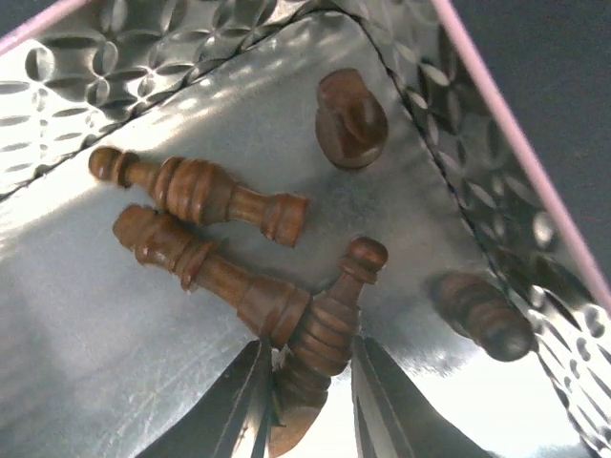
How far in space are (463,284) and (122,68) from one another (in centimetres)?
9.7

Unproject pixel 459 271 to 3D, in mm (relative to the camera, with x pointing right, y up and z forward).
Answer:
(43, -11, 102)

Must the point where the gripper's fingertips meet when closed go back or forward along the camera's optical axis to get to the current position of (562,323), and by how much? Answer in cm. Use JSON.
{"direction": "back", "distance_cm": 2.0}

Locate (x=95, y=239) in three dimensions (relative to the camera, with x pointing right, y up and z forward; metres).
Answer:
(-0.063, -0.003, 0.113)

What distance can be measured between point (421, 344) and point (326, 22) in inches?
3.67

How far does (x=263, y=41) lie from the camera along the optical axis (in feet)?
0.340

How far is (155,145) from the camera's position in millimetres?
109

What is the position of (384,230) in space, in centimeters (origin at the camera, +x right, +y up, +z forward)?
(2.3, 0.0, 10.4)

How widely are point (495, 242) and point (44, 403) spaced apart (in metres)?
0.142

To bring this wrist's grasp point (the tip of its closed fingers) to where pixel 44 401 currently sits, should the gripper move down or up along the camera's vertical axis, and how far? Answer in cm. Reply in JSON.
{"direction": "down", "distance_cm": 2.2}

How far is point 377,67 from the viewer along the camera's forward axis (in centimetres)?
10.1

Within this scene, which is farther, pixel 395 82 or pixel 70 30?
pixel 395 82

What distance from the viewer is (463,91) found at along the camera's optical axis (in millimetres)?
63

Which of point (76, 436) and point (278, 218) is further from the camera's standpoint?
point (76, 436)

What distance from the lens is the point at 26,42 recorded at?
2.48 inches

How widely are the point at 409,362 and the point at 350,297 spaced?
0.029 metres

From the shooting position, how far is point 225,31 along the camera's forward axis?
0.090 meters

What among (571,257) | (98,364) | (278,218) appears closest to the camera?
(571,257)

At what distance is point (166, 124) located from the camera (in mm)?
108

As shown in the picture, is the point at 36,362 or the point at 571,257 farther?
the point at 36,362

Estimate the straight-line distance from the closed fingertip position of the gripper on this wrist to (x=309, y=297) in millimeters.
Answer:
16

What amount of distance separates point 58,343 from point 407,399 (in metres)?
0.109

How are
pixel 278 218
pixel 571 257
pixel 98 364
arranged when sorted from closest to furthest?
pixel 571 257
pixel 278 218
pixel 98 364

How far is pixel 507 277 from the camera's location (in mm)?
93

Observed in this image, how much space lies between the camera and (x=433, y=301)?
0.104 meters

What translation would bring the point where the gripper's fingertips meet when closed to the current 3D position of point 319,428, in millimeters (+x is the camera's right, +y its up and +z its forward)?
(2, -25, 14)
